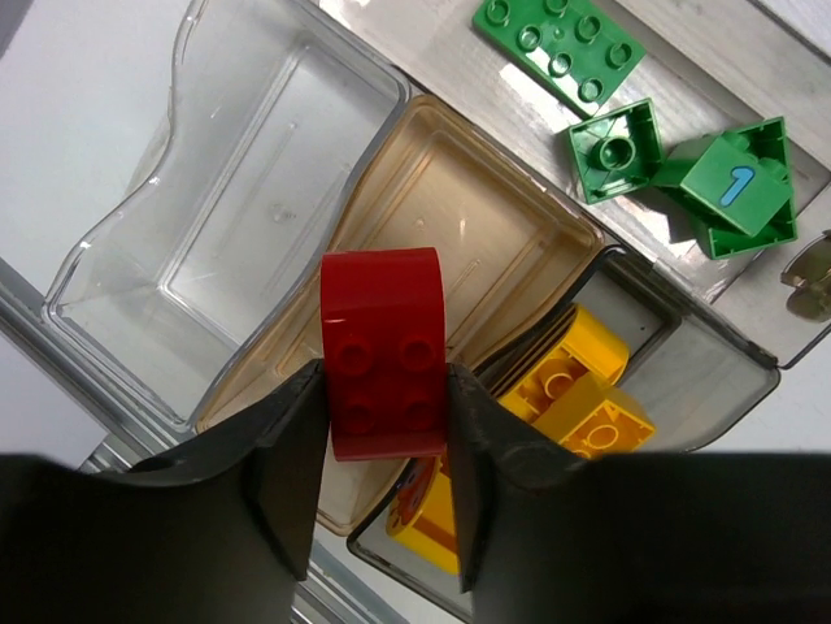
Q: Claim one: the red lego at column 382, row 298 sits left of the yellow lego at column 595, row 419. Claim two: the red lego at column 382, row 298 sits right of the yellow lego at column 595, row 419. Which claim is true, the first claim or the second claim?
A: the first claim
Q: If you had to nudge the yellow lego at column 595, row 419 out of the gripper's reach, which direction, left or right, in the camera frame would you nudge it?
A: right
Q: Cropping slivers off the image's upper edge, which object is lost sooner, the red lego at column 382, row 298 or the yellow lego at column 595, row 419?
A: the red lego
